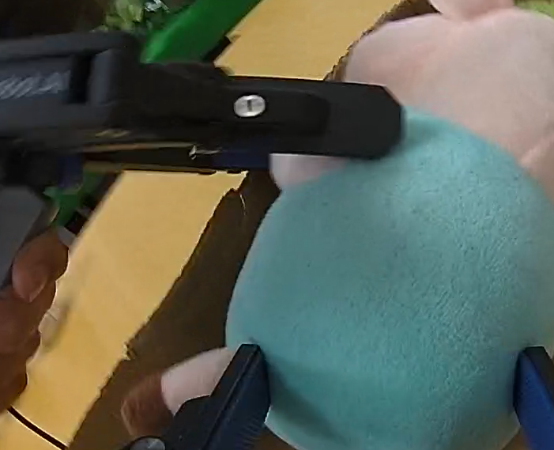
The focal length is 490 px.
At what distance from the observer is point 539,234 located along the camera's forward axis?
10.7cm

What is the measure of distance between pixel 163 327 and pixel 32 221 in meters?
0.07

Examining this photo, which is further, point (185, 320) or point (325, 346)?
point (185, 320)

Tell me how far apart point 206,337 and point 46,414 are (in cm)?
33.4

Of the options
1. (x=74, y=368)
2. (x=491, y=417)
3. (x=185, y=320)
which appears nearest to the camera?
(x=491, y=417)

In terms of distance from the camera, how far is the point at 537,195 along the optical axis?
0.357ft

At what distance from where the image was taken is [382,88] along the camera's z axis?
115 mm

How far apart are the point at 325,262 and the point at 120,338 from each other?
314 millimetres

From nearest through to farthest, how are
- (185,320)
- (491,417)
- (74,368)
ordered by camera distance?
(491,417) < (185,320) < (74,368)

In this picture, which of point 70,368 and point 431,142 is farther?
point 70,368

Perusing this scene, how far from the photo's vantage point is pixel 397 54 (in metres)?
0.14

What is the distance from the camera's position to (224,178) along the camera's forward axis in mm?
412

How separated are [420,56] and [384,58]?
0.55 inches

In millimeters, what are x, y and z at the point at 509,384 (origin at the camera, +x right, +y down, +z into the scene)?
(54, 39, 104)

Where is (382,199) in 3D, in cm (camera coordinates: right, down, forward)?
(2.5, -0.6, 11.4)

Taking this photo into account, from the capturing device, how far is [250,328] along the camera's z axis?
124 millimetres

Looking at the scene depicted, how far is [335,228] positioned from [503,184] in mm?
43

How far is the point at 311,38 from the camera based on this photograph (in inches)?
19.18

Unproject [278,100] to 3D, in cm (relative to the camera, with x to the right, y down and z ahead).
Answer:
(0.0, -2.8, 11.1)

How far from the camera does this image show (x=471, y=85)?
0.12m

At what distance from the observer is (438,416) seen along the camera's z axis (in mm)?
102

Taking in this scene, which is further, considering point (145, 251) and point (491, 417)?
point (145, 251)

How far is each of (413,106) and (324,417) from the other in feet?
0.29
